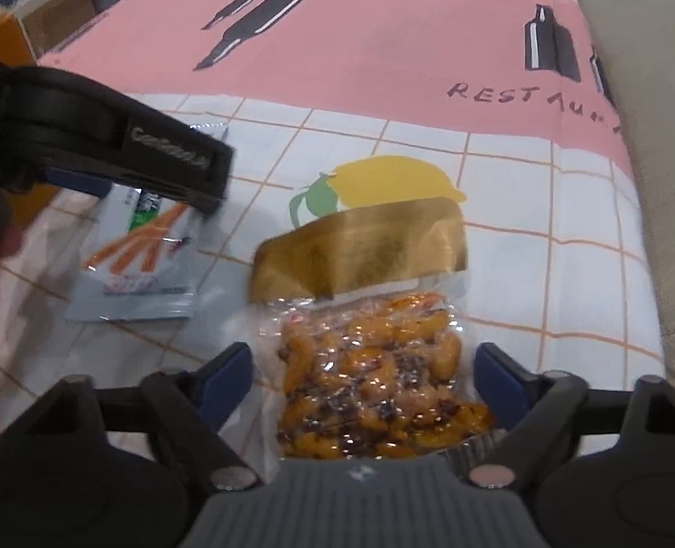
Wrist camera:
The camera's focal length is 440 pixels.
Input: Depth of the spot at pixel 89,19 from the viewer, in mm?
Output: 1292mm
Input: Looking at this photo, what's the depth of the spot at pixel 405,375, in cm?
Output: 12.5cm
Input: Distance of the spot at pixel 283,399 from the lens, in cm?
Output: 13.7cm
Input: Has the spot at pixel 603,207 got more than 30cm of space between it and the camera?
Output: no
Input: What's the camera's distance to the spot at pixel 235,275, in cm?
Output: 19.1cm
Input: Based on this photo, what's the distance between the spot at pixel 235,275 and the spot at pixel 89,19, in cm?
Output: 172.7cm
